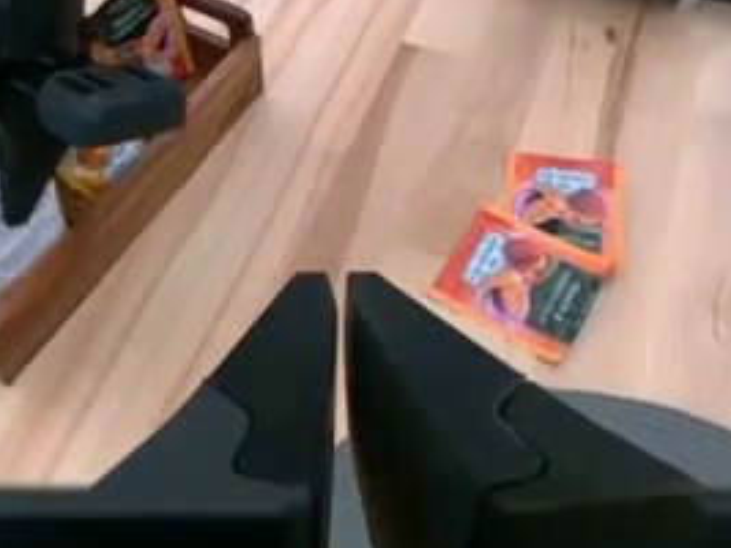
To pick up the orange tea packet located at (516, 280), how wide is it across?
7.6 centimeters
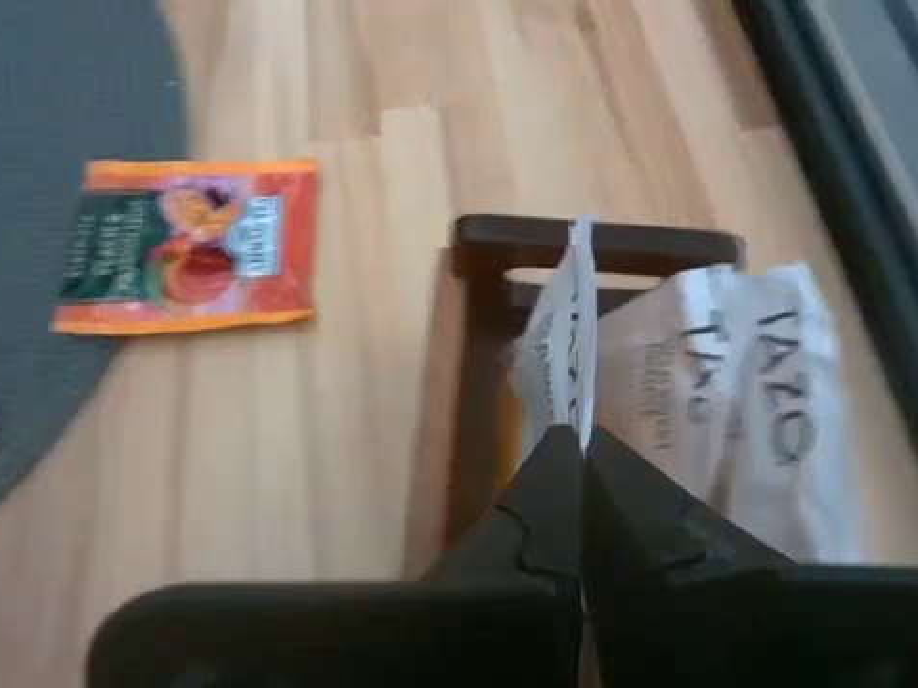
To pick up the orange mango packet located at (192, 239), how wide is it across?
7.7 centimeters
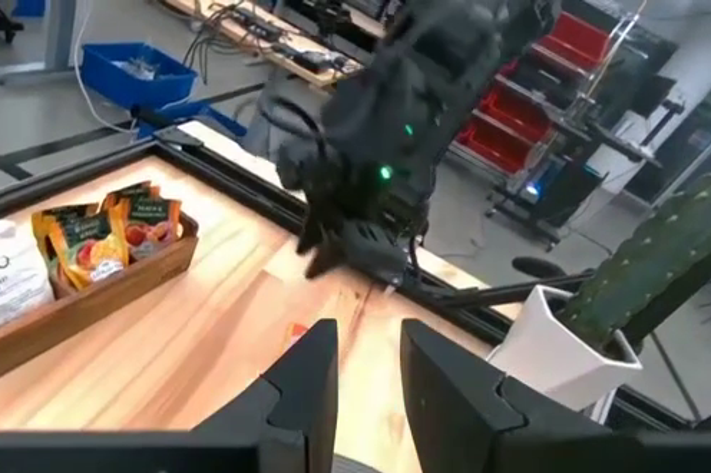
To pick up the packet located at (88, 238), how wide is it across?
5.7 centimeters
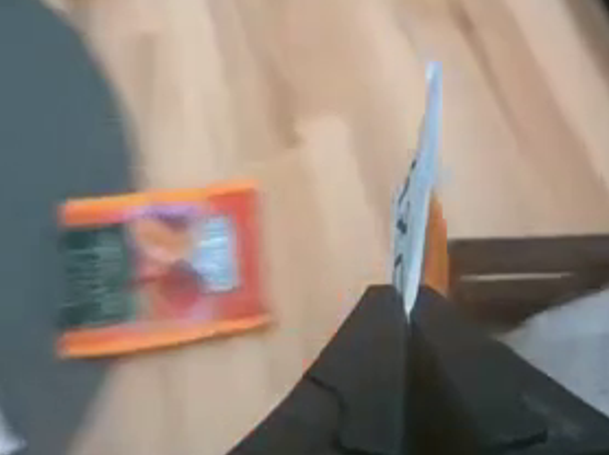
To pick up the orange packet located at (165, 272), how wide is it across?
7.4 centimeters
